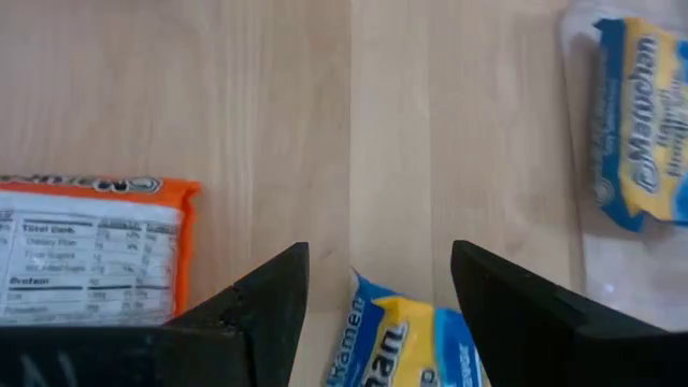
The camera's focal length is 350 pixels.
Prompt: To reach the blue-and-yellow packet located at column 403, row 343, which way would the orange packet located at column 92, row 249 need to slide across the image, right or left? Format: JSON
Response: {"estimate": "right"}

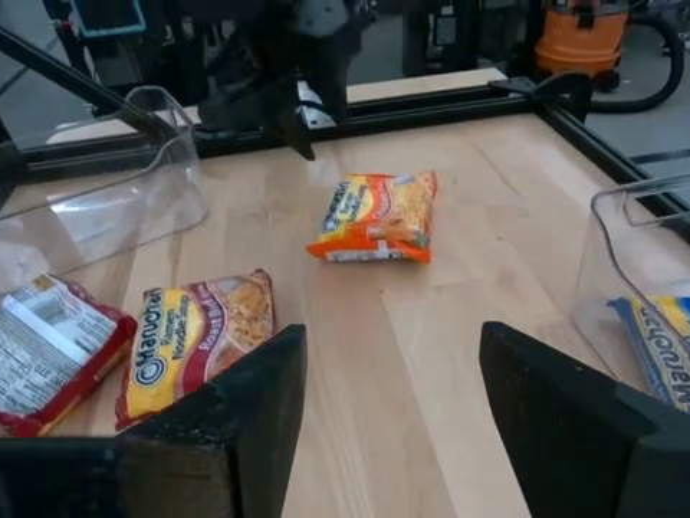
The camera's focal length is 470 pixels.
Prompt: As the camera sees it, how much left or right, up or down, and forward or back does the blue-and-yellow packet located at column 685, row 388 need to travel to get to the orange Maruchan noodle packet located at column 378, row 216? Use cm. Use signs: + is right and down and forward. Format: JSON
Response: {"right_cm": -18, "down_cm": -12, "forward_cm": 15}

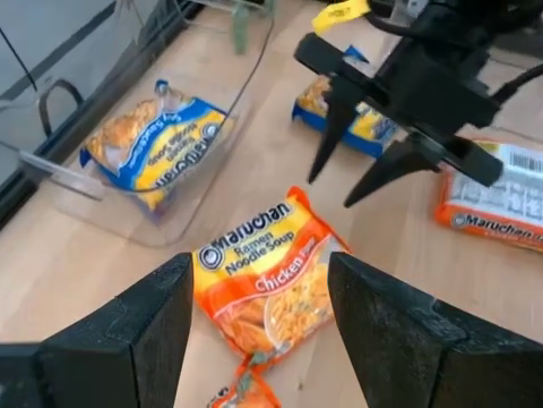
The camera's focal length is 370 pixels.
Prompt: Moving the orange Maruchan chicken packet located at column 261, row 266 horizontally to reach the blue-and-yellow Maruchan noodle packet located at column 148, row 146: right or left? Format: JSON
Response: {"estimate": "left"}

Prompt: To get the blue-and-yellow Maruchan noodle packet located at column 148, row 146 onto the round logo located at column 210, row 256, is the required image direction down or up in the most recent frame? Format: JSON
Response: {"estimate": "down"}

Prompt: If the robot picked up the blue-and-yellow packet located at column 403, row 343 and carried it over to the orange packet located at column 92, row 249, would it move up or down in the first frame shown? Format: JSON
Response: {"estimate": "up"}

